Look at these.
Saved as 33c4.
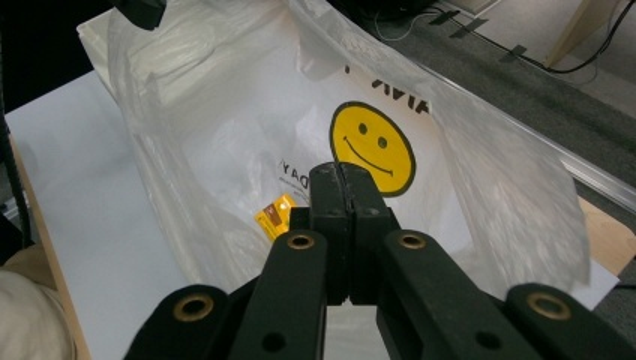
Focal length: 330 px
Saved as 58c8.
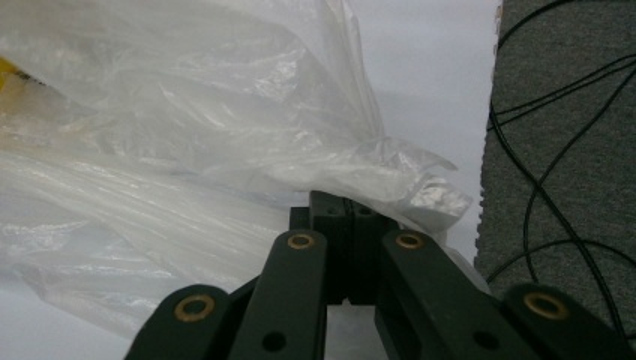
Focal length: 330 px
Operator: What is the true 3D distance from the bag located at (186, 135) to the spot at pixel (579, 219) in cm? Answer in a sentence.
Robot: I'd say 89.5 cm.
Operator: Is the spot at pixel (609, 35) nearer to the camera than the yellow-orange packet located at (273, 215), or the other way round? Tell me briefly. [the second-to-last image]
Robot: the yellow-orange packet located at (273, 215)
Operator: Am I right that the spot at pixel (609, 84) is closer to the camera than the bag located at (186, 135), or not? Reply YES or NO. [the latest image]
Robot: NO
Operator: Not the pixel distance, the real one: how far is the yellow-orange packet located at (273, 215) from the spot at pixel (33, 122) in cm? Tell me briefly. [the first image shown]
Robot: Just about 55.9 cm.
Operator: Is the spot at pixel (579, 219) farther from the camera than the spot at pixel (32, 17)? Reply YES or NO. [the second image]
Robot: YES
